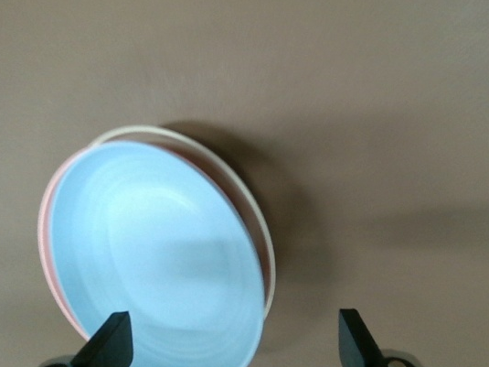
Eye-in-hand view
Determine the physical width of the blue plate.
Roughly 7.2 inches.

